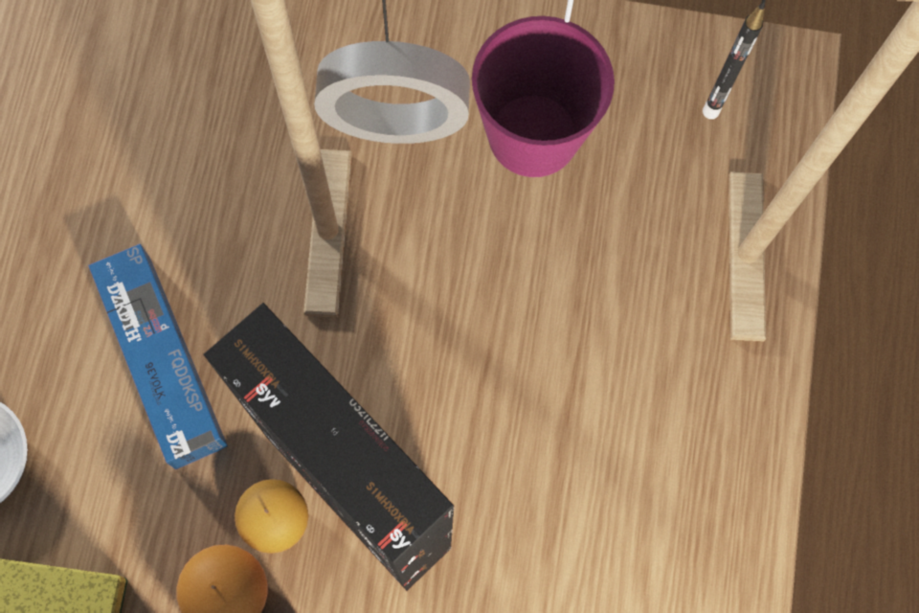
Input: Which of the two, the spot at pixel <414, 171> or the marker @ <734, 62>, is further from the camera?
Output: The spot at pixel <414, 171>
Input: Give me the range from the camera to the cup @ <541, 92>. Use meters.
Output: Roughly 0.795 m
Input: How far away does the box @ <335, 445> sit from the point where this was shot in meters?
Output: Roughly 0.767 m
Input: What's the camera depth reading for the spot at pixel <825, 24> in meters?
Output: Roughly 2.233 m
Input: Depth of the spot at pixel <104, 575> from the viewer in meters?
Output: Roughly 1.005 m
Input: At what distance from the camera does the spot at pixel <3, 134> appear in meters?
Output: Roughly 1.144 m
Input: In this picture, how far from the camera is the spot at pixel <612, 442> in meters?
Output: Roughly 1.069 m
Input: Work out how far the spot at pixel <192, 374> is from the camera's viewpoint. Use meters.
Output: Roughly 1.040 m
